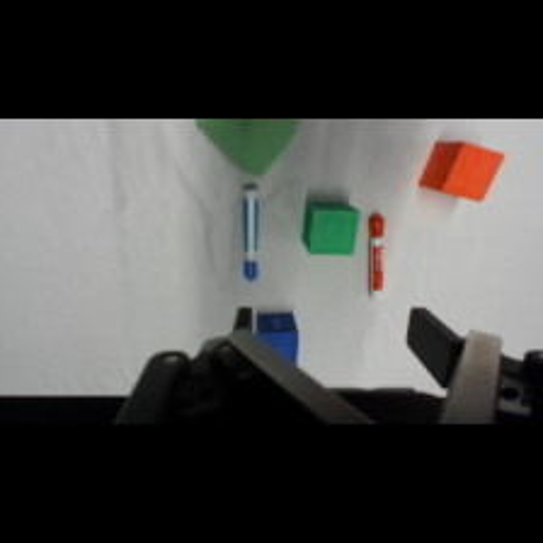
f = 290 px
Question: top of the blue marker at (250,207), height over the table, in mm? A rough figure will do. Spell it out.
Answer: fifteen millimetres

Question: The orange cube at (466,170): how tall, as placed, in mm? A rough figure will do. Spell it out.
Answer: fifty-six millimetres

